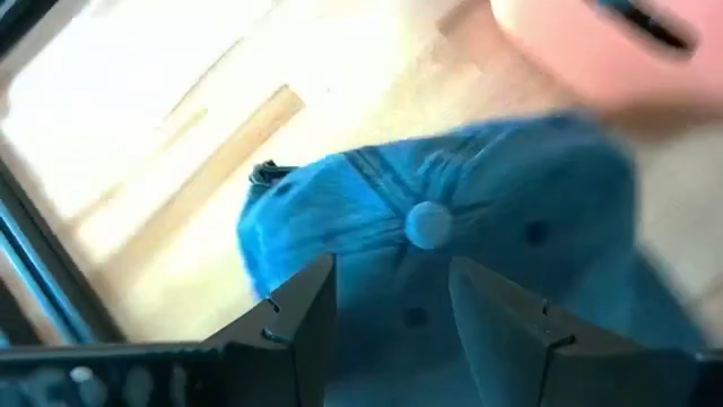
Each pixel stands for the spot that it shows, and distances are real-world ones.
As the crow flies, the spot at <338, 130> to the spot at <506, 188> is 0.13 m.
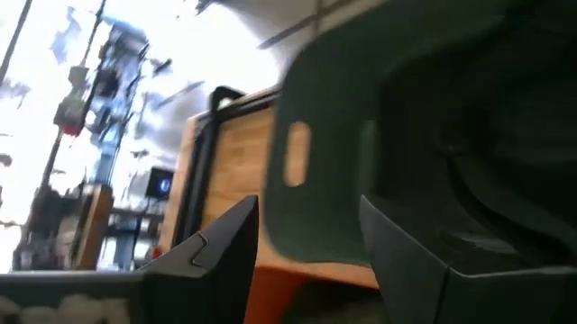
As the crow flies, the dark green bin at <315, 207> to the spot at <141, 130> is 3.61 m.
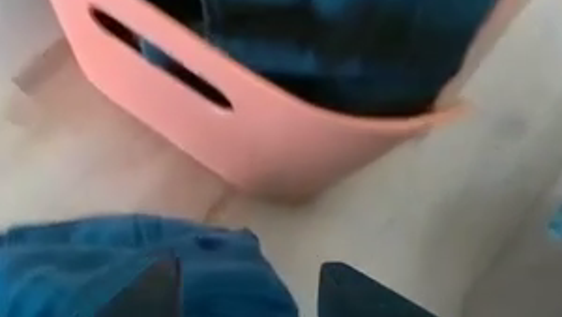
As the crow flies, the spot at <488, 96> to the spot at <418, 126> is 0.20 m.
